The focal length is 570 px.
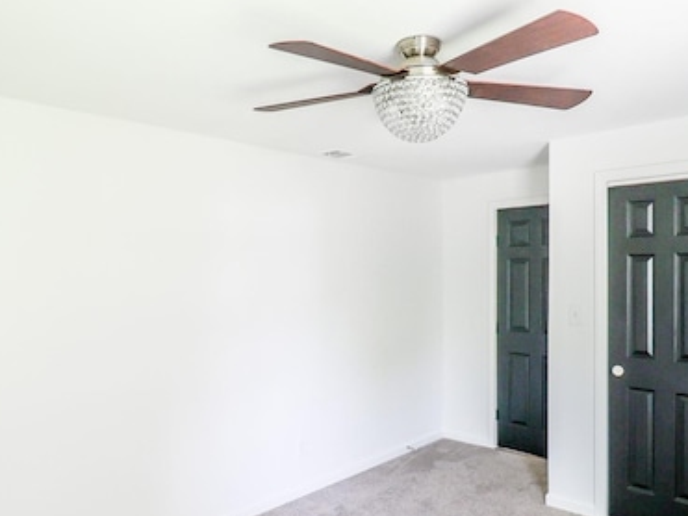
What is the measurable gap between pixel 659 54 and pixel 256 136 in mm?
2035

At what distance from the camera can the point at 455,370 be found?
5036mm

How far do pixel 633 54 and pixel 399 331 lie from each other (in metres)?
2.87

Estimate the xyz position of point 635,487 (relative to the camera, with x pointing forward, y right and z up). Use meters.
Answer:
(3.34, 1.70, -1.35)

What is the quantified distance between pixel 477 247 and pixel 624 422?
193 centimetres

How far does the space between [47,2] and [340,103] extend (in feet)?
4.31

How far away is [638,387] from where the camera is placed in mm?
3350

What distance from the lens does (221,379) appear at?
3356mm

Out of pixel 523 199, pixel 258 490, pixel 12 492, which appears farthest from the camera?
pixel 523 199

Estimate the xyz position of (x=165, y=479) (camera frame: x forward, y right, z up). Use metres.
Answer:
(3.05, -0.98, -1.21)

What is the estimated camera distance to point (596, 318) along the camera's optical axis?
3.48m

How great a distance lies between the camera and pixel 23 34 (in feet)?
6.33

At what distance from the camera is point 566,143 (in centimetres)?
360

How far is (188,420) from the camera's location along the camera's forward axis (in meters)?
3.17

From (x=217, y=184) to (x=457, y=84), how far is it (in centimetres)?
183

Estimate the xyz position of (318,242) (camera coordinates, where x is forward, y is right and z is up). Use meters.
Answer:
(4.01, -0.19, 0.10)

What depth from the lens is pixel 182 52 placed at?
211cm

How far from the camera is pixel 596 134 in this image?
348 centimetres

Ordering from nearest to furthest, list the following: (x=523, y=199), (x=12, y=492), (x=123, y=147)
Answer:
(x=12, y=492) < (x=123, y=147) < (x=523, y=199)

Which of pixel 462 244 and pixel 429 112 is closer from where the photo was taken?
pixel 429 112

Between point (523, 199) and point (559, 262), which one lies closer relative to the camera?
point (559, 262)

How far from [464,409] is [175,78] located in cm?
374

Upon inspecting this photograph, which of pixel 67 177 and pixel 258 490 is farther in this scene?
pixel 258 490
